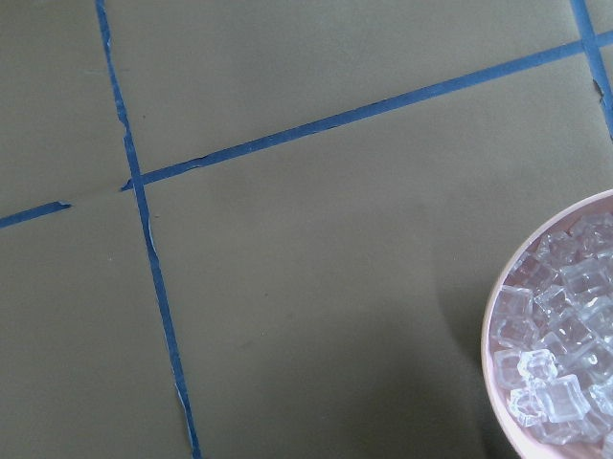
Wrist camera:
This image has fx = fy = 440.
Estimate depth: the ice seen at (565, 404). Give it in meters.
0.29
